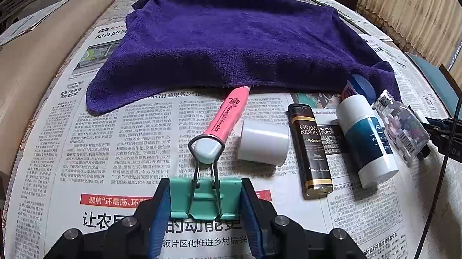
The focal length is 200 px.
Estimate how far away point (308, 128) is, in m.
0.143
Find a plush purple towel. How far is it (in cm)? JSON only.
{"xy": [183, 39], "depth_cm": 22.7}
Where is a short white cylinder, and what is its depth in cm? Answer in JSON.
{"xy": [264, 141], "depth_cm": 11.8}
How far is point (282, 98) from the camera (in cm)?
17.4
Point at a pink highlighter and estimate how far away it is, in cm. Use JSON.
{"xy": [206, 149], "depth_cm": 12.5}
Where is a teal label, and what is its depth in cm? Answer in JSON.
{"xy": [368, 143], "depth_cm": 11.3}
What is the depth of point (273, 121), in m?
0.159
